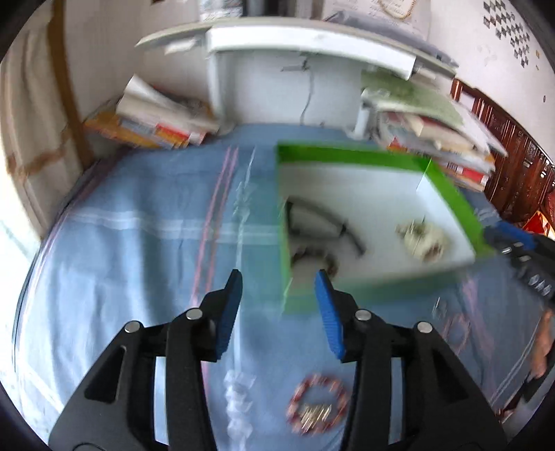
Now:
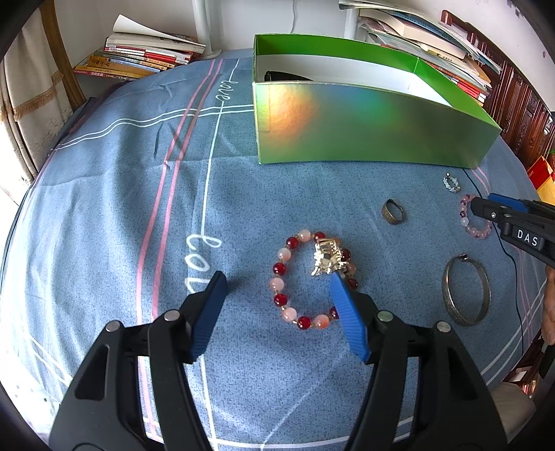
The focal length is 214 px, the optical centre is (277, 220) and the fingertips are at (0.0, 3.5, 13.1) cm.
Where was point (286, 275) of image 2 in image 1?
[301, 400]
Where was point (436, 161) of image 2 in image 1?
[430, 291]
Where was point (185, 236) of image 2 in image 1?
[222, 376]
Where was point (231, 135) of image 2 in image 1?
[252, 275]
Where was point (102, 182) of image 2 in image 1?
[129, 299]
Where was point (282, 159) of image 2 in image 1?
[300, 310]
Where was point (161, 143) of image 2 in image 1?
[184, 270]
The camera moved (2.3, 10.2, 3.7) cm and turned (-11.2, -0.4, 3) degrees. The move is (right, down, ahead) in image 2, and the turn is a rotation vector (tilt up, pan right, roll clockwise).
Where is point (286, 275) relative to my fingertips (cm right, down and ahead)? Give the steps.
Match in image 1: (301, 400)
Lens distortion: too large to triangulate
Depth ≈ 12.9 cm
Right of the camera = (x − centre x) × depth / focal length = (286 − 277) × 12.9 / 214 = 0.5 cm
Down from the camera = (y − centre y) × depth / focal length = (275 − 220) × 12.9 / 214 = 3.3 cm
Offset = (right, down, depth) − fingertips = (0.5, 3.3, 12.9) − (0.0, 3.5, 13.1) = (0.5, -0.2, -0.2) cm
Between the fingers? yes
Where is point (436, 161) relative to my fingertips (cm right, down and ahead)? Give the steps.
Match in image 1: (430, 291)
Lens distortion: too large to triangulate
Depth ≈ 17.4 cm
Right of the camera ≈ 16.9 cm
Down from the camera ≈ -6.3 cm
Offset = (right, down, depth) − fingertips = (16.9, -6.3, 17.4) − (0.0, 3.5, 13.1) = (16.9, -9.8, 4.3) cm
Between the fingers? no
